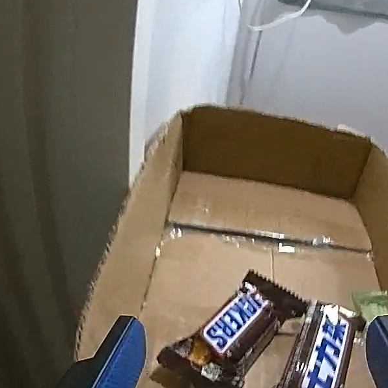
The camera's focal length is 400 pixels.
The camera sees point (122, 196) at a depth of 8.1 inches.
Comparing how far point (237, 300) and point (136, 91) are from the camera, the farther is point (237, 300).
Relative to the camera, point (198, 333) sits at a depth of 7.5 inches.
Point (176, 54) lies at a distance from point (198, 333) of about 7.9 inches.
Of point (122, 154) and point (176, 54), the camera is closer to point (122, 154).
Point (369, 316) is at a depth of 8.8 inches.
